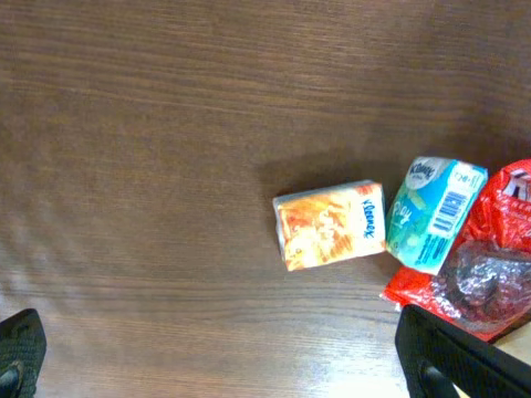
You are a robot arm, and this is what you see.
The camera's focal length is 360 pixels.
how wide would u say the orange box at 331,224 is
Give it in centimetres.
I'd say 5.5 centimetres.

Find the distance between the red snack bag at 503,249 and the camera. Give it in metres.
Its depth is about 0.255 metres.

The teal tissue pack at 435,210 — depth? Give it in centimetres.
It's roughly 23.2 centimetres from the lens.

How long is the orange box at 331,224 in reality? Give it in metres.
It measures roughly 0.078 metres.

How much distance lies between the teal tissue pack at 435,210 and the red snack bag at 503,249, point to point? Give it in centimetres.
roughly 7.3 centimetres

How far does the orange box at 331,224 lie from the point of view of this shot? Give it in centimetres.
Estimated at 25.8 centimetres.

